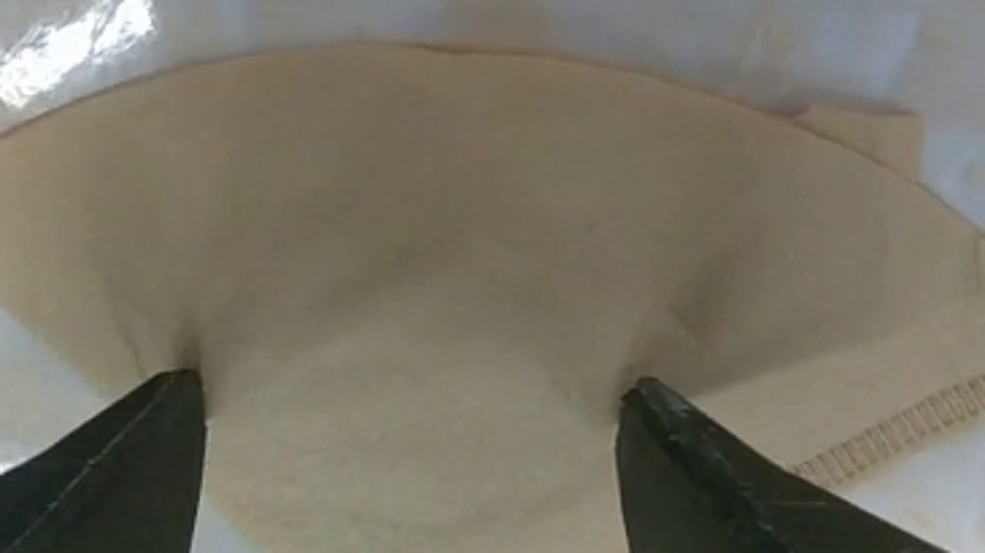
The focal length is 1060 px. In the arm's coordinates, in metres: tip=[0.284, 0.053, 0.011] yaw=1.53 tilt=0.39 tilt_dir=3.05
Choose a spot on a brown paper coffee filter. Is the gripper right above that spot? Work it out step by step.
Brown paper coffee filter: at (416, 257)
Going straight down, the gripper lands at: (403, 402)
Error right in the image ≈ 0.002 m
Error up in the image ≈ 0.023 m
Image right, in the arm's axes = (cos(yaw), sin(yaw)) = (cos(1.53), sin(1.53)) = (0.041, 0.999)
Image up, in the arm's axes = (-sin(yaw), cos(yaw)) = (-0.999, 0.041)
Move = error right * image right + error up * image up = 0.002 * (0.041, 0.999) + 0.023 * (-0.999, 0.041) = (-0.023, 0.003) m
Goal = tip + move = (0.284, 0.053) + (-0.023, 0.003) = (0.261, 0.056) m
Distance to move = sqrt((-0.023)^2 + 0.003^2) = 0.023 m
Lined up (within 0.02 m)? 0.023 >= 0.02, so no
